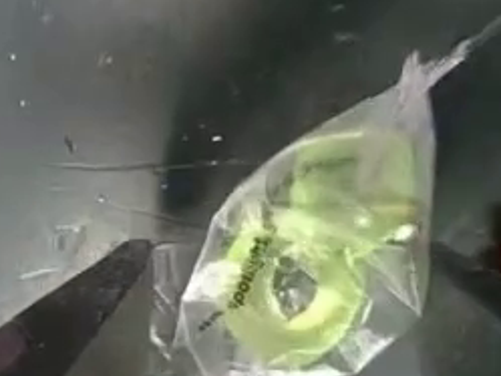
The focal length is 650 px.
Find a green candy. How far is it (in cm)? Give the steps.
Position in the image: (312, 264)
Edge pixels: (258, 169), (387, 346)
Apparent span = sqrt((387 - 258)^2 + (346 - 169)^2) = 219 px
Physical span: about 3.5 cm
Depth = focal length * physical span / apparent span = 650 * 3.5 / 219 = 10.4 cm
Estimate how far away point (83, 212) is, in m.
0.12
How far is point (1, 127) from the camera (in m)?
0.12
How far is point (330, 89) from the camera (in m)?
0.11
